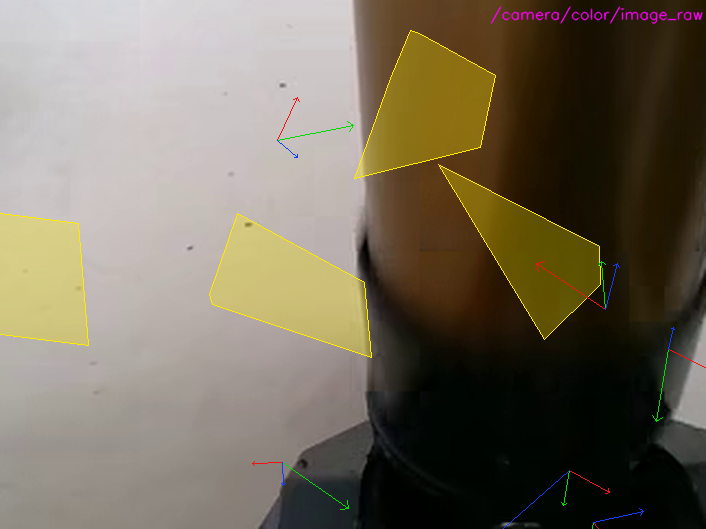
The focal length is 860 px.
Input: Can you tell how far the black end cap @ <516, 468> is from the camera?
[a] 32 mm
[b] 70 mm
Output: b
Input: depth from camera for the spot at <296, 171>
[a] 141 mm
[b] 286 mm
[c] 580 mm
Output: a
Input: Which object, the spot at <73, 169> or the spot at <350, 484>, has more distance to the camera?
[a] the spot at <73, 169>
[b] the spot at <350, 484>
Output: a
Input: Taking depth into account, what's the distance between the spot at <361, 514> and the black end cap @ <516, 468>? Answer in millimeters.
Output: 14 mm
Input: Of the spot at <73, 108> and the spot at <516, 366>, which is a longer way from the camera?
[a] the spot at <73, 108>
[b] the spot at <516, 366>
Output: a
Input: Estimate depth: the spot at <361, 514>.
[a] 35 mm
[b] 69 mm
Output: b
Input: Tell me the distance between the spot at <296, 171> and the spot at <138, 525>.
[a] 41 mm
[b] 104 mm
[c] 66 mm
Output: c
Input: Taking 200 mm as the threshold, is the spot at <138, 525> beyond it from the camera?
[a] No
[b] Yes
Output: a
